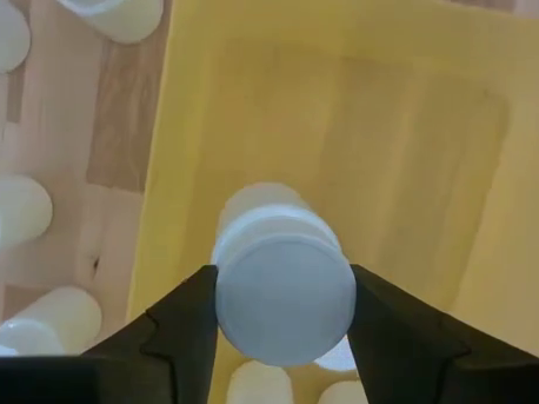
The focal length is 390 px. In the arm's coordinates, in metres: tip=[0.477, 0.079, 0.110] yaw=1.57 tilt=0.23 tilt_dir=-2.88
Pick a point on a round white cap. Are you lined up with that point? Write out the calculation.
Round white cap: at (286, 282)
Where the gripper would land: (283, 280)
Gap right in the picture ~ 0.000 m
Gap up in the picture ~ 0.005 m
Picture right, in the arm's axes = (cos(yaw), sin(yaw)) = (cos(1.57), sin(1.57)) = (0.001, 1.000)
Picture up, in the arm's axes = (-sin(yaw), cos(yaw)) = (-1.000, 0.001)
Move = gap right * picture right + gap up * picture up = 0.000 * (0.001, 1.000) + 0.005 * (-1.000, 0.001) = (-0.005, 0.000) m
Goal = tip + move = (0.477, 0.079) + (-0.005, 0.000) = (0.472, 0.079) m
Distance to move = sqrt((-0.005)**2 + 0.000**2) = 0.005 m
Lined up (within 0.02 m)? 0.005 < 0.02, so yes
